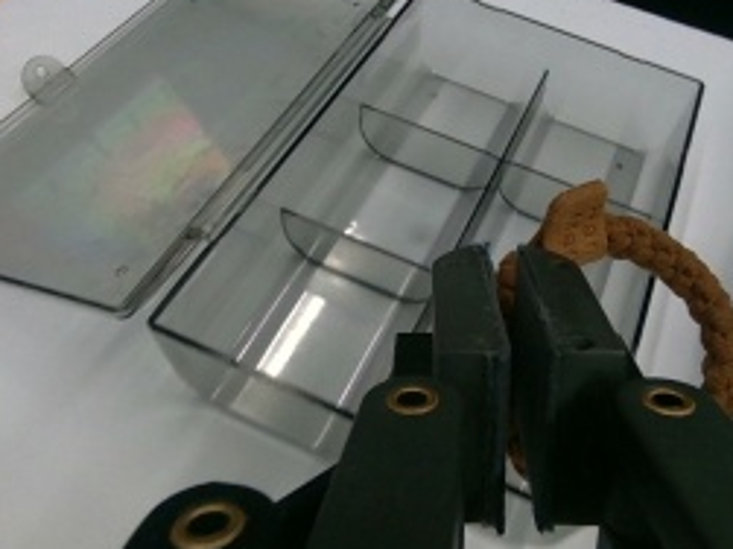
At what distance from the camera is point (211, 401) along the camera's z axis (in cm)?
20.6

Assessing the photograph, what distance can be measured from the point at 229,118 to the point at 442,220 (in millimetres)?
88

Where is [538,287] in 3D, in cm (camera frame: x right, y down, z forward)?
(2.5, 0.2, 8.9)

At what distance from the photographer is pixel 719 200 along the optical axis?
0.853 feet

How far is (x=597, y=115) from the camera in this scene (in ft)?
0.876

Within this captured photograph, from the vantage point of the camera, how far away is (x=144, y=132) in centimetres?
24.8

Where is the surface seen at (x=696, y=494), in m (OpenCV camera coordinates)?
(0.030, 0.020, 0.055)

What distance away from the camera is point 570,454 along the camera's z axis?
0.077 m

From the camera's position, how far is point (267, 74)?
24.9 cm

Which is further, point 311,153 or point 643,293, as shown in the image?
point 311,153

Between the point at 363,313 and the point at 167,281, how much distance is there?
68 millimetres

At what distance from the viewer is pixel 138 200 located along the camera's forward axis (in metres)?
0.217

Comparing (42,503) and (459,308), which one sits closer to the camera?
(459,308)

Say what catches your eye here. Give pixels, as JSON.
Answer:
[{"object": "clear compartment box", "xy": [585, 71]}, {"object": "brown braided rope ring", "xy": [673, 284]}]

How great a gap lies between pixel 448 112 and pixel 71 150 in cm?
15.2

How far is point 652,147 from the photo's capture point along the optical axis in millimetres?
266

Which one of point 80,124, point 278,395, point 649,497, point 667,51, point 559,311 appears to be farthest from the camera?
point 667,51

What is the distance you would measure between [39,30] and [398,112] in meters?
0.168
